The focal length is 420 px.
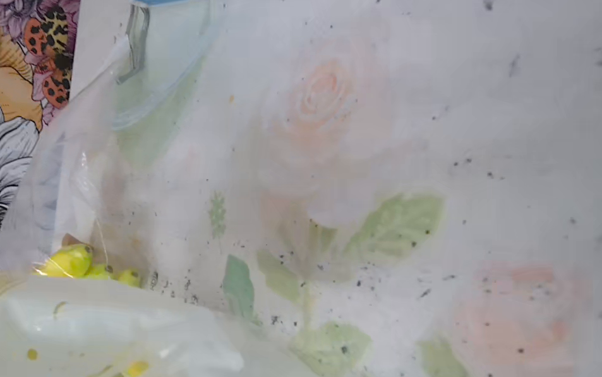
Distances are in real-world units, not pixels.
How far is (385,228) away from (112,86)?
1.357ft

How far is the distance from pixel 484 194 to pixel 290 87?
0.14 metres

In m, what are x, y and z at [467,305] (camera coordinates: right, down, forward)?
(0.067, 0.048, 0.204)

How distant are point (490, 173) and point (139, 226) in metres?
0.32

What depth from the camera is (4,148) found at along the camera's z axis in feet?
1.93

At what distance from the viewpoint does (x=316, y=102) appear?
0.28 meters

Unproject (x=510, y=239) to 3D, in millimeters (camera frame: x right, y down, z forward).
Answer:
(79, 21, 199)

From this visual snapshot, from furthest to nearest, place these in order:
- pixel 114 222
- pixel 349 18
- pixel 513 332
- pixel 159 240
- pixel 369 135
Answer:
pixel 114 222, pixel 159 240, pixel 349 18, pixel 369 135, pixel 513 332

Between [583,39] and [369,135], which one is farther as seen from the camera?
[369,135]

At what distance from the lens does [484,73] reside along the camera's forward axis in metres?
0.22

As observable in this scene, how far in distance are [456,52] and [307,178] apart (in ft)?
0.30

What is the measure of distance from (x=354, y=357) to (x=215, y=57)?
246 millimetres

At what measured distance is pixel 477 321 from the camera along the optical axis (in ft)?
0.66

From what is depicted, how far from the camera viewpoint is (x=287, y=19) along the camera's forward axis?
0.31m

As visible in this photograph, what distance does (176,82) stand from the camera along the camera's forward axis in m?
0.40

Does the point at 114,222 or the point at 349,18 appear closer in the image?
the point at 349,18

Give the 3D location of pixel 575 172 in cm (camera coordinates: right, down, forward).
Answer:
(9.4, -0.3, 19.1)

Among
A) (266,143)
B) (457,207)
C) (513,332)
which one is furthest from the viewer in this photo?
(266,143)

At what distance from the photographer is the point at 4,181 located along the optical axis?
1.932ft

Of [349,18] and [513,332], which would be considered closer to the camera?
[513,332]

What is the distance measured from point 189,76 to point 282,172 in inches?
6.22

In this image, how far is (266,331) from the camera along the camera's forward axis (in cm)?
27.5

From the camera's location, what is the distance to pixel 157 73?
0.43 meters
